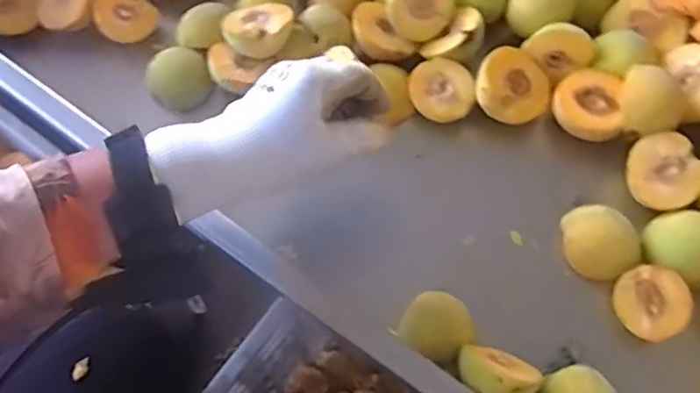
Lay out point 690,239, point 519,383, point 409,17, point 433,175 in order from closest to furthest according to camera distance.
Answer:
point 519,383
point 690,239
point 409,17
point 433,175

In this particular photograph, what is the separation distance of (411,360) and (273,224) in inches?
9.28

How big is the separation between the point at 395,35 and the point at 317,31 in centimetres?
7.1

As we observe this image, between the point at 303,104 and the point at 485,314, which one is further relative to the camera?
the point at 485,314

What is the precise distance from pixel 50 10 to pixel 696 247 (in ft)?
1.959

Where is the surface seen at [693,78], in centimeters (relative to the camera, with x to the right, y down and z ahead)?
(29.5, -10.1, 54.8)

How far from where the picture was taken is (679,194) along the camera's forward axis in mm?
506

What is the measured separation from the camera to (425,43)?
58.4 centimetres

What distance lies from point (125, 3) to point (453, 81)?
31.6cm

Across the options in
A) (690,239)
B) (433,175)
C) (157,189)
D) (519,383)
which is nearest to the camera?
(157,189)

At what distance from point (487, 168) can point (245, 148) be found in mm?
295

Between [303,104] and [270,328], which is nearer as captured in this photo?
[303,104]

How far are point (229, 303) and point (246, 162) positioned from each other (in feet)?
1.789

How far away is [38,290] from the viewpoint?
1.216 ft

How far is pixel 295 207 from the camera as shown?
24.96 inches

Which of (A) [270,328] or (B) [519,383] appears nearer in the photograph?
(B) [519,383]

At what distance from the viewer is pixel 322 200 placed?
63.6 centimetres

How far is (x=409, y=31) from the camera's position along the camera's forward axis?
57.2 centimetres

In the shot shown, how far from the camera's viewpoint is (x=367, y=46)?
580mm

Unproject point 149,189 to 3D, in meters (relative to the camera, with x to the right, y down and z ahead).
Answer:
(-0.117, -0.004, 0.373)

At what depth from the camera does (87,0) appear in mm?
596

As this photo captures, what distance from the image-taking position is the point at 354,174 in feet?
2.093

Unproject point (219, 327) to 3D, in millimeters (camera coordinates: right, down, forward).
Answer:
(-185, 186, 905)
